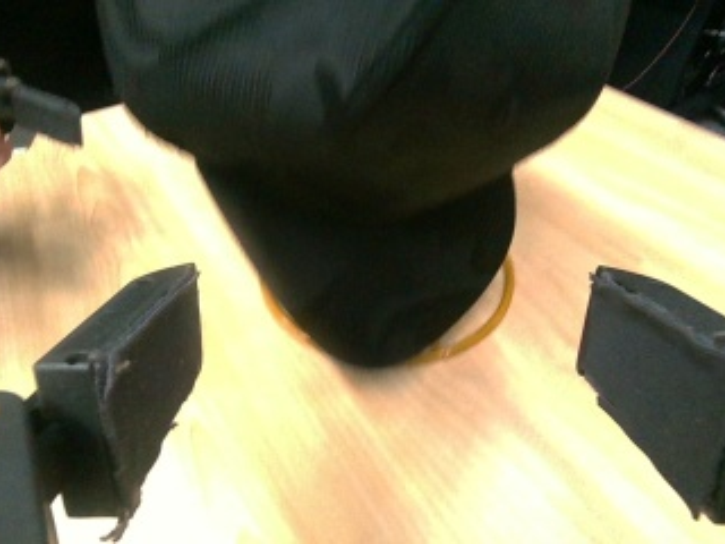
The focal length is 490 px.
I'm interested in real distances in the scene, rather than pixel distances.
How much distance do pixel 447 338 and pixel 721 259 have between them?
0.20 meters

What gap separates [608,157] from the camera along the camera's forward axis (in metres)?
0.41

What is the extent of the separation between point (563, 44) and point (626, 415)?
112 mm

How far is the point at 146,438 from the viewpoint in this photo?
73mm

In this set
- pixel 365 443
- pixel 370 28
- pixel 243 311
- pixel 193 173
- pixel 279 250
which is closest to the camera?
pixel 370 28

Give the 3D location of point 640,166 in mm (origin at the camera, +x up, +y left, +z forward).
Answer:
(85, -222, 403)

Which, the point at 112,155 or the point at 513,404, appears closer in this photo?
the point at 513,404

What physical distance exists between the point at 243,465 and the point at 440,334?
11.4 centimetres

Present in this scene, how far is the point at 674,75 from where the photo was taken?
1426 mm

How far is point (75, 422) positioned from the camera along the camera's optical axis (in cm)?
6.3

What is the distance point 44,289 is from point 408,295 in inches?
9.23

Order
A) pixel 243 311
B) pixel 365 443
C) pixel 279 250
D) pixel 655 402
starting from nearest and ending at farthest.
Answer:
1. pixel 655 402
2. pixel 279 250
3. pixel 365 443
4. pixel 243 311

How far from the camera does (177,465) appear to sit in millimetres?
223

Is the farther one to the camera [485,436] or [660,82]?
[660,82]

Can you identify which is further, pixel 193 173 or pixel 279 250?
pixel 193 173

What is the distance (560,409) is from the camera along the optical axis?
9.75 inches

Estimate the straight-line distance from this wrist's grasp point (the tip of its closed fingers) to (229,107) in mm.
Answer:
80

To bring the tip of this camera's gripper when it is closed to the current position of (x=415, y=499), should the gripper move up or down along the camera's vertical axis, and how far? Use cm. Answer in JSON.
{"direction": "down", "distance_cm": 9.3}

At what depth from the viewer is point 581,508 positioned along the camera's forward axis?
21.4 cm

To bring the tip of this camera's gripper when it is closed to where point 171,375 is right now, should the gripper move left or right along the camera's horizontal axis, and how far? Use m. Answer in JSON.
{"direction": "left", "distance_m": 0.036}

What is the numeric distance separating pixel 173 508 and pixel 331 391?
9.0 centimetres

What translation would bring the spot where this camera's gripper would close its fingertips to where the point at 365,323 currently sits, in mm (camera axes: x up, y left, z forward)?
(-16, 3, 105)

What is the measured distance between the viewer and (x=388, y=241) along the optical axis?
0.21m

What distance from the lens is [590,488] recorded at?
8.69 inches

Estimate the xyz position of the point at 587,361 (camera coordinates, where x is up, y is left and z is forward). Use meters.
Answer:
(-0.017, -0.042, 0.094)

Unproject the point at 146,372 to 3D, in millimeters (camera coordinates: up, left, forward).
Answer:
(-15, 32, 72)

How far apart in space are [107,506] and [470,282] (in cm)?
20.9
